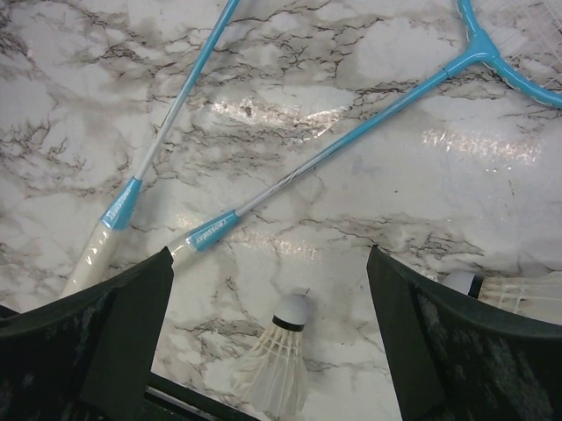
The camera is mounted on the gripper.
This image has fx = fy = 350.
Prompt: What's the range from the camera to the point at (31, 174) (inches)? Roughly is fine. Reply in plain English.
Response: The point at (31, 174) sits 14 in from the camera.

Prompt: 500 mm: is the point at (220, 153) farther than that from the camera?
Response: No.

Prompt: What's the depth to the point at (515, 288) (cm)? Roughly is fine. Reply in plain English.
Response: The camera is separated from the point at (515, 288) by 23 cm.

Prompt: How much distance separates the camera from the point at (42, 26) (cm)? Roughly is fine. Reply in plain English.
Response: Measured from the camera, the point at (42, 26) is 33 cm away.

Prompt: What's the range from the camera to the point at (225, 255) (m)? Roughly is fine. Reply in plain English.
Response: From where the picture was taken, the point at (225, 255) is about 0.31 m away.

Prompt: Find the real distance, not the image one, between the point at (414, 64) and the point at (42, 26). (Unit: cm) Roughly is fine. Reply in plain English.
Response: As the crow flies, the point at (414, 64) to the point at (42, 26) is 35 cm.

